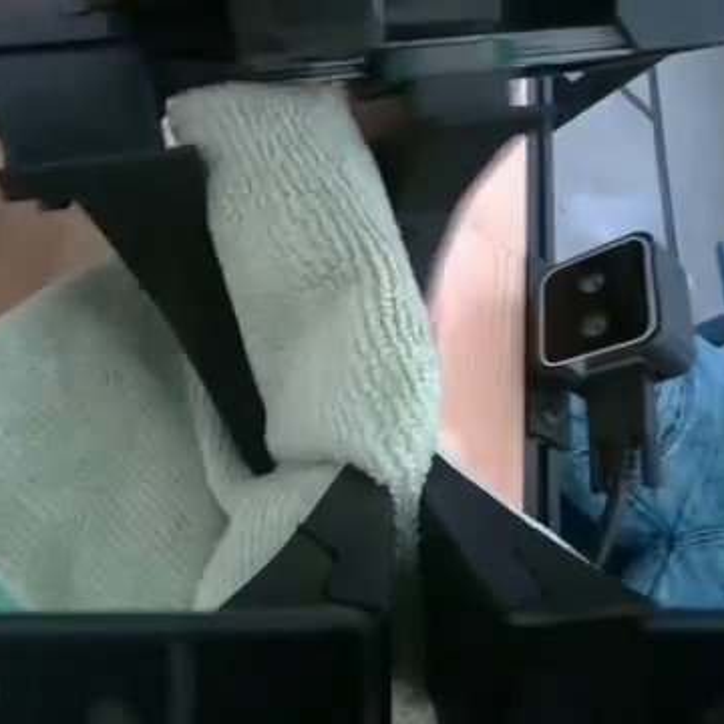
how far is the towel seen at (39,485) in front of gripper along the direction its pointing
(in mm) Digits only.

17

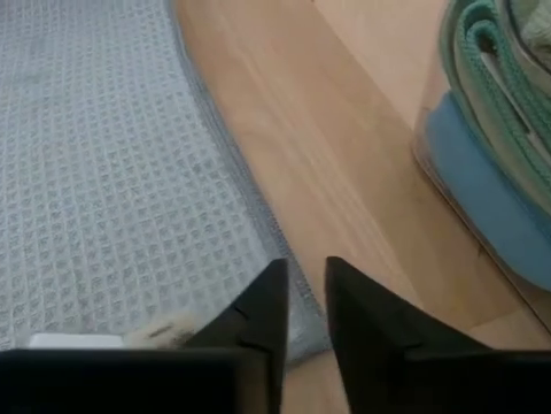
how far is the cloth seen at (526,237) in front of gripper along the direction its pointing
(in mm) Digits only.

25

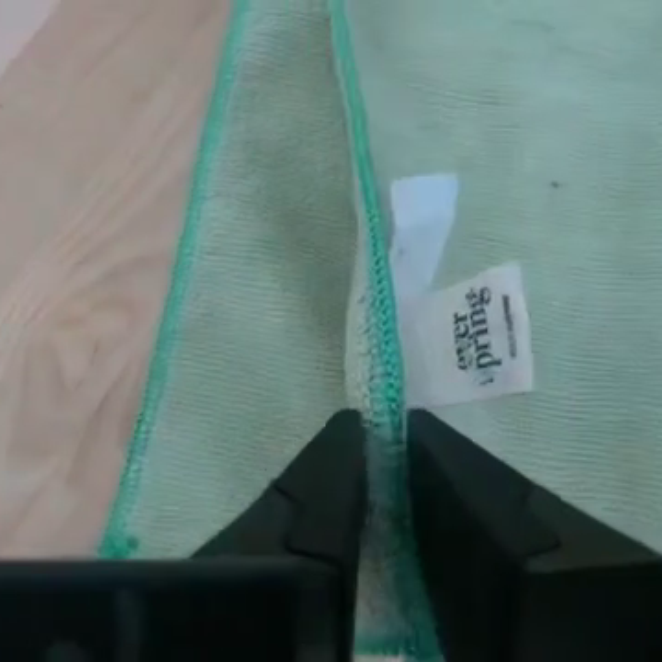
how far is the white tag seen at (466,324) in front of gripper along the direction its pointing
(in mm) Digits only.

50

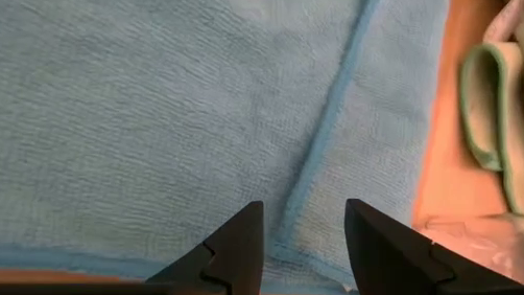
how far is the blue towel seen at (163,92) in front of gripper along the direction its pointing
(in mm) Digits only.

16

